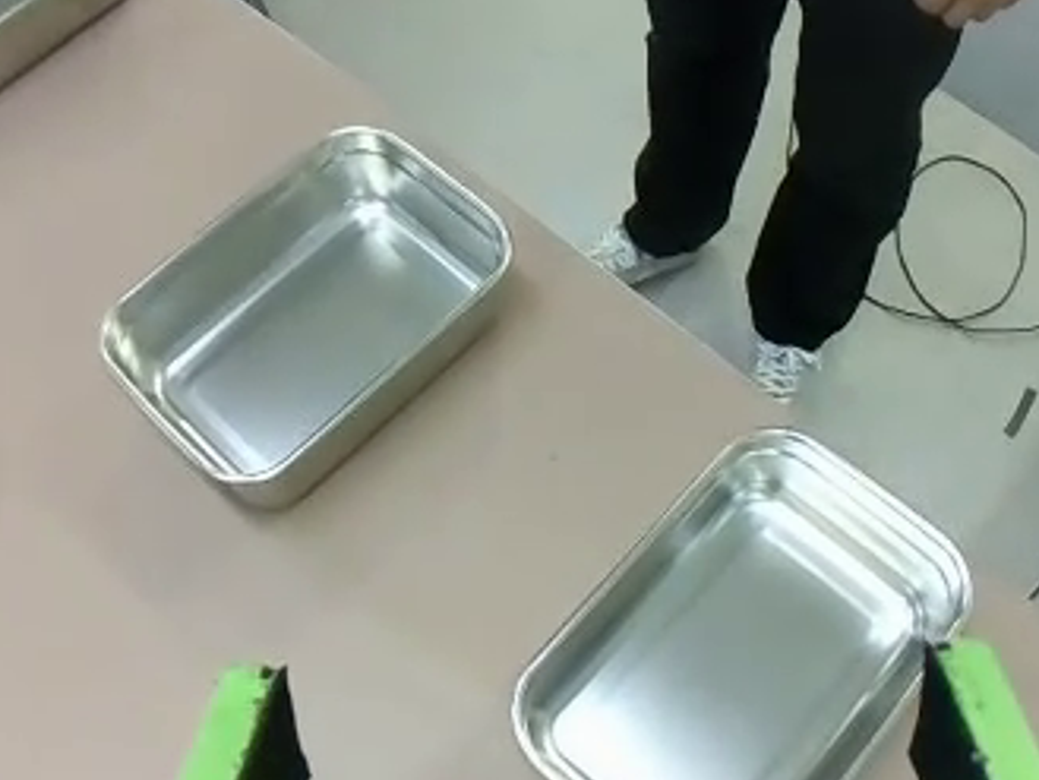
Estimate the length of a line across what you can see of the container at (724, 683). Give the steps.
Actual span ≈ 12.7 cm
Edge pixels: (627, 559), (864, 759)
Apparent span = √((864 − 627)² + (759 − 559)²) = 310 px
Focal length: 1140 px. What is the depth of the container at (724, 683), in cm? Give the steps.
Depth = focal length × actual span / apparent span = 1140 × 12.7 / 310 = 46.7 cm
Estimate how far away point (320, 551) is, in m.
0.525
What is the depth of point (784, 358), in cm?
148.8
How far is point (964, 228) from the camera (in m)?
1.639
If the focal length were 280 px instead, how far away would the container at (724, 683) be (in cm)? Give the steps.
Depth = focal length × actual span / apparent span = 280 × 12.7 / 310 = 11.5 cm
